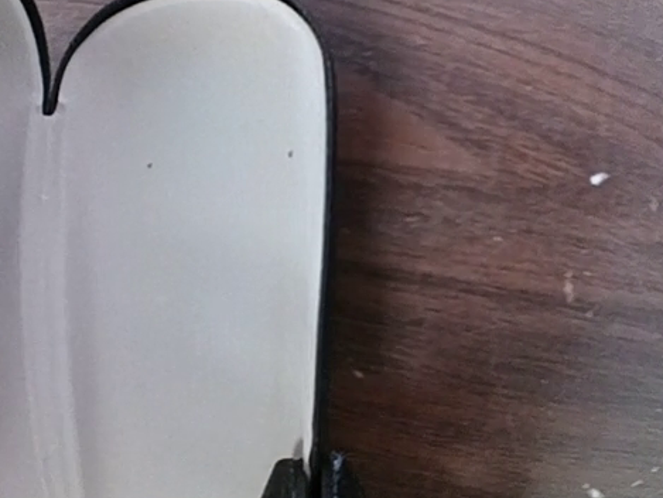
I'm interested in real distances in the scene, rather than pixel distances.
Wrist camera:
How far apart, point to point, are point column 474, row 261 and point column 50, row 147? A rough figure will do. 4 inches
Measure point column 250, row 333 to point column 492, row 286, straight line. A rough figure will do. 2 inches
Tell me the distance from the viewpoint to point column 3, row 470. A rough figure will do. 3 inches
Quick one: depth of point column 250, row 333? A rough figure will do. 4 inches
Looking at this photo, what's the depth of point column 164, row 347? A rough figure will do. 4 inches
